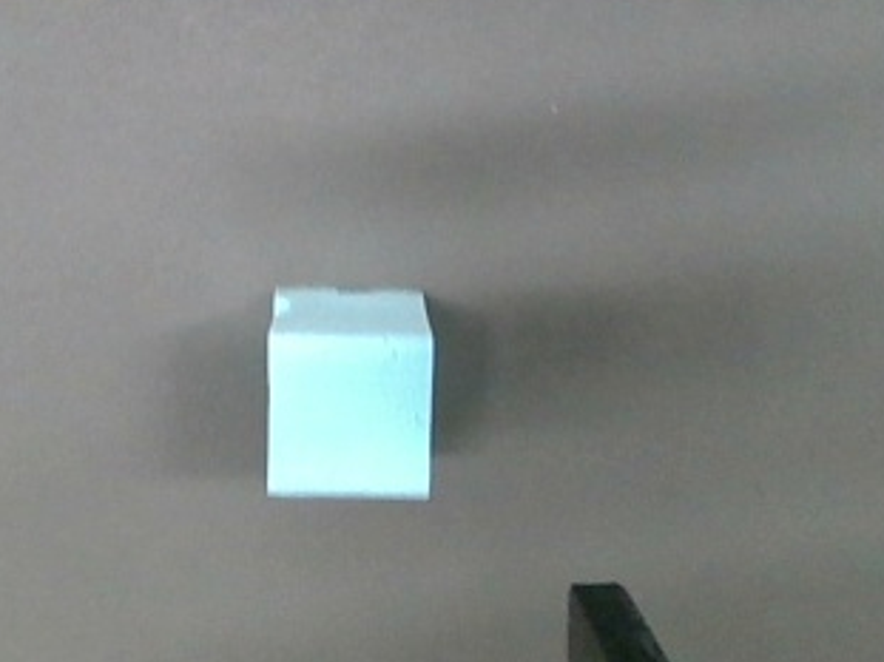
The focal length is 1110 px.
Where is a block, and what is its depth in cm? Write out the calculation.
Pixel: (348, 350)
Endpoints: (351, 294), (351, 495)
Size in pixels = 495 - 294 = 201 px
True size: about 7.5 cm
Distance from the camera = focal length * true size / size in pixels = 1110 * 7.5 / 201 = 41.4 cm
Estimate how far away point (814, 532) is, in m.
0.454
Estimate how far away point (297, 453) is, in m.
0.386
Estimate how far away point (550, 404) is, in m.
0.444
